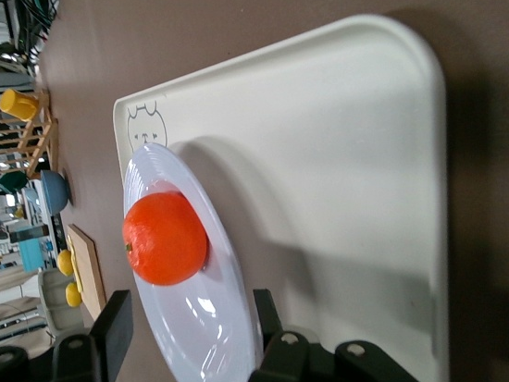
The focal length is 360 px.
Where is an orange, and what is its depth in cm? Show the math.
Location: (164, 235)
Opposite edges: (142, 197), (183, 279)
Apparent span = sqrt((183 - 142)^2 + (279 - 197)^2) = 92 px
Actual span: about 6.9 cm
Distance from the camera = focal length * actual span / apparent span = 360 * 6.9 / 92 = 27.0 cm
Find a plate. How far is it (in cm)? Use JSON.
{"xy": [207, 338], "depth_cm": 29.6}
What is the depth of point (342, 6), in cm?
15.3
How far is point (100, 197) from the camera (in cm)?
65.3
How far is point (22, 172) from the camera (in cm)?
110.5
